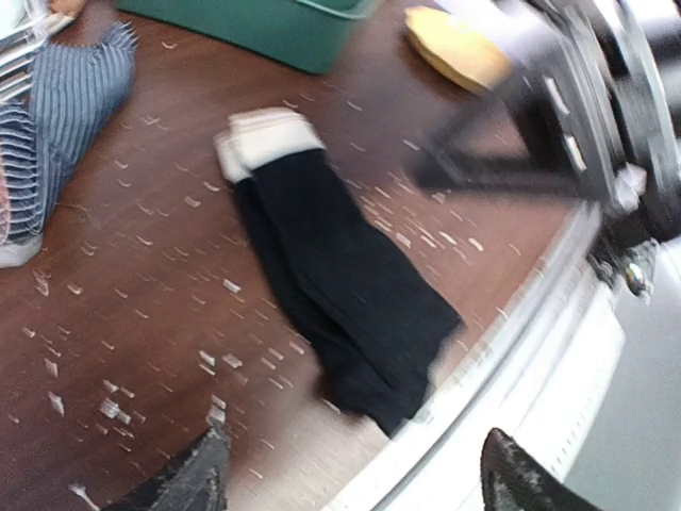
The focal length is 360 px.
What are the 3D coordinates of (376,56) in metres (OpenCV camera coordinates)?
(0.031, -0.254, 0.384)

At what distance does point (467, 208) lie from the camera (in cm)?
33.5

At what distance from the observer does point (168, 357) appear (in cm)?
19.7

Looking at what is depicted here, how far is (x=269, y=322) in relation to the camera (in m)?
0.229

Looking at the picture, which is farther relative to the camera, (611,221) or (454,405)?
(611,221)

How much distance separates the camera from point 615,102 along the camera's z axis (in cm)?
10.0

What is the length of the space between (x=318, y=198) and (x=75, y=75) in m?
0.235

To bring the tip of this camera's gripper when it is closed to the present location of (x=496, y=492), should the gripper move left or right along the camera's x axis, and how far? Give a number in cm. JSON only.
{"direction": "right", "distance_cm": 3.9}

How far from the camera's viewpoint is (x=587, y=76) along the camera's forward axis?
9.0cm

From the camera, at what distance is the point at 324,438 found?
8.36 inches

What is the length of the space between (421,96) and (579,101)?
0.323 metres

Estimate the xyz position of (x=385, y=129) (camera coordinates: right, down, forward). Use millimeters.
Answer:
(35, -135, 336)

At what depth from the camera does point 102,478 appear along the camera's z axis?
0.153 metres

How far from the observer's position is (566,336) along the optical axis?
0.325m

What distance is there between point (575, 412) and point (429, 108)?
1.198ft

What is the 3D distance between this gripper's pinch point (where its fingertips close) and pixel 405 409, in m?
0.125

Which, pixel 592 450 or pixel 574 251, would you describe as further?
pixel 574 251

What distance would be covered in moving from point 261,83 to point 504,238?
0.285 metres

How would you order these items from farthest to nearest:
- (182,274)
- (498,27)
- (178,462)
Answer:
(498,27) → (182,274) → (178,462)

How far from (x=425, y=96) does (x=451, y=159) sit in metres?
0.305

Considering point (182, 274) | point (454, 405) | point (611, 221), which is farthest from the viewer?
point (611, 221)

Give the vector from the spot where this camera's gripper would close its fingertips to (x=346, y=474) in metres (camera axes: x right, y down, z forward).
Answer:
(-0.004, 0.084, 0.114)

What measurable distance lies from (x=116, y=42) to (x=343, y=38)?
0.703 feet

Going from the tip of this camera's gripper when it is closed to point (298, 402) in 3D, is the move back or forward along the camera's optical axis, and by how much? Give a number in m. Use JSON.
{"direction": "forward", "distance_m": 0.122}

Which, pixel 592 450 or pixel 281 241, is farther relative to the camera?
pixel 592 450

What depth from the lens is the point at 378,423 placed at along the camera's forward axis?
0.664 ft

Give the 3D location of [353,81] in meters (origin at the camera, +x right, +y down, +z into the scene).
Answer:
(0.003, -0.198, 0.350)
